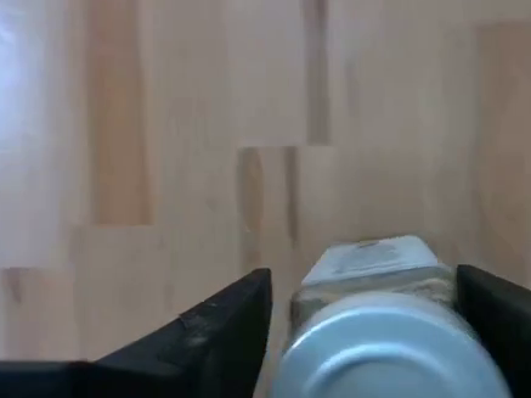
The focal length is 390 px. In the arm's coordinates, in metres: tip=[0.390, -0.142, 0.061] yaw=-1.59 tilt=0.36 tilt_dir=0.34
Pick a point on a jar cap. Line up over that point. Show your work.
Jar cap: pixel (387, 362)
Spot straight below the gripper: (360, 281)
Error right in the image ≈ 0.006 m
Error up in the image ≈ -0.007 m
Image right, in the arm's axes = (cos(yaw), sin(yaw)) = (cos(-1.59), sin(-1.59)) = (-0.019, -1.000)
Image up, in the arm's axes = (-sin(yaw), cos(yaw)) = (1.000, -0.019)
Move = error right * image right + error up * image up = 0.006 * (-0.019, -1.000) + (-0.007) * (1.000, -0.019) = (-0.007, -0.006) m
Target = tip + move = (0.390, -0.142) + (-0.007, -0.006) = (0.383, -0.148) m
Distance to move = sqrt((-0.007)^2 + (-0.006)^2) = 0.009 m
Lined up already (within 0.02 m)? 0.009 < 0.02, so yes
